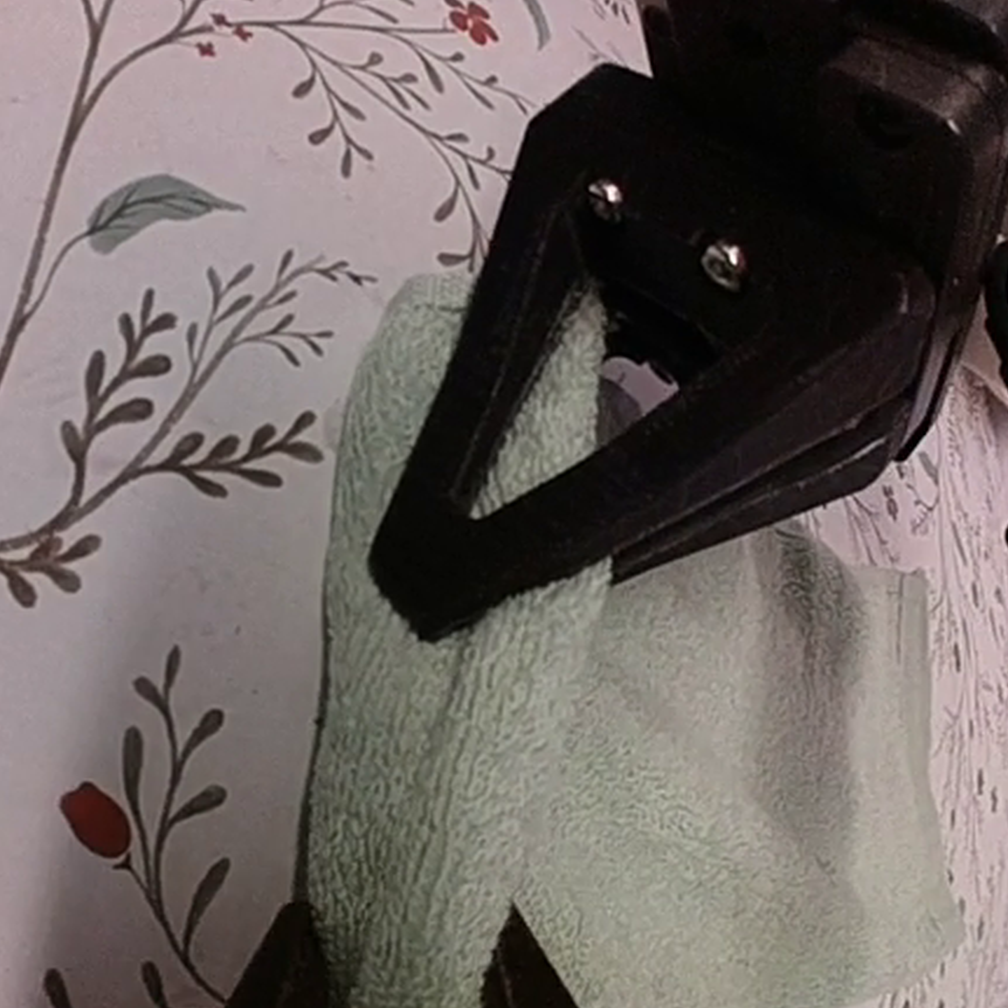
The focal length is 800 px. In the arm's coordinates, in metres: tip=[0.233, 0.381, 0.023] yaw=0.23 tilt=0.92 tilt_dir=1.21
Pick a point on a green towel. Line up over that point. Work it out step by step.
Green towel: pixel (672, 763)
Spot straight below the gripper: (397, 931)
Offset right in the image ≈ 0.073 m
Offset up in the image ≈ 0.019 m
Image right, in the arm's axes = (cos(yaw), sin(yaw)) = (cos(0.23), sin(0.23)) = (0.974, 0.228)
Image up, in the arm's axes = (-sin(yaw), cos(yaw)) = (-0.228, 0.974)
Move = offset right · image right + offset up · image up = 0.073 · (0.974, 0.228) + 0.019 · (-0.228, 0.974) = (0.067, 0.035) m
New position = tip + move = (0.233, 0.381) + (0.067, 0.035) = (0.300, 0.416) m
Length of the move = √(0.067² + 0.035²) = 0.076 m
Lined up before moving (within 0.02 m)? 0.076 ≥ 0.02, so no
